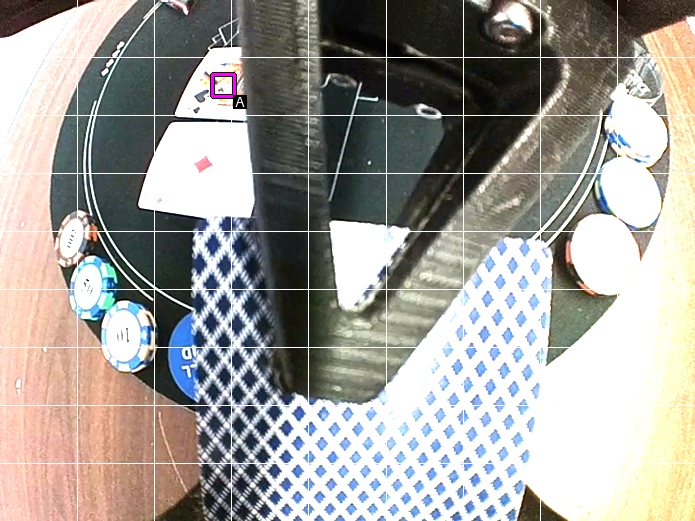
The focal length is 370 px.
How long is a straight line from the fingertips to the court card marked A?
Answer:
230 mm
